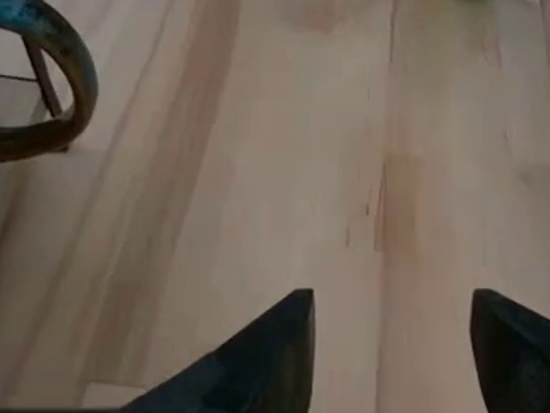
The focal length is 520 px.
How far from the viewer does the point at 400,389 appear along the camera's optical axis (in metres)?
0.25

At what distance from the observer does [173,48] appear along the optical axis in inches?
14.29

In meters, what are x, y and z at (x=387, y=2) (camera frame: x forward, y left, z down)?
(0.419, -0.092, -0.166)

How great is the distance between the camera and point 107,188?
301 mm

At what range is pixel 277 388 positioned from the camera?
7.2 centimetres

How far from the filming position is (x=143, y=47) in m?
0.36

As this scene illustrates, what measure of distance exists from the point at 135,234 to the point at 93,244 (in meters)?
0.02

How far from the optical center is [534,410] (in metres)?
0.07

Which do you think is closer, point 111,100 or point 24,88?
point 24,88

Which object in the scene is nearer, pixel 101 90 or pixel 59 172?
pixel 59 172

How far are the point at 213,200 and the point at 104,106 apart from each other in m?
0.09

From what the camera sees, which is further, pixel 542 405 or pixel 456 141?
pixel 456 141

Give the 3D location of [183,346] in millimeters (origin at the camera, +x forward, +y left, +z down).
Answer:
(258, 44, 68)

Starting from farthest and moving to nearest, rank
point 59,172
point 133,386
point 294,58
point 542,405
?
point 294,58 → point 59,172 → point 133,386 → point 542,405

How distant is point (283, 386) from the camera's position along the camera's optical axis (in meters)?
0.08

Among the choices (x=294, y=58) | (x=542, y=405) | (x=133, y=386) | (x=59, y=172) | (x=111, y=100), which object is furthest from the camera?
(x=294, y=58)

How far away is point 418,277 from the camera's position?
0.949 ft

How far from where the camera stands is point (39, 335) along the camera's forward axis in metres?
0.26

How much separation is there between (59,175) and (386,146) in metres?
0.19

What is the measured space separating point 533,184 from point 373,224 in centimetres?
12.4

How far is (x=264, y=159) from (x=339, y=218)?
59 millimetres

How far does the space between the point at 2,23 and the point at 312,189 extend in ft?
0.62

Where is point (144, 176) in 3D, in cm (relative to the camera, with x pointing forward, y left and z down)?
(30.8, 7.2, -1.6)
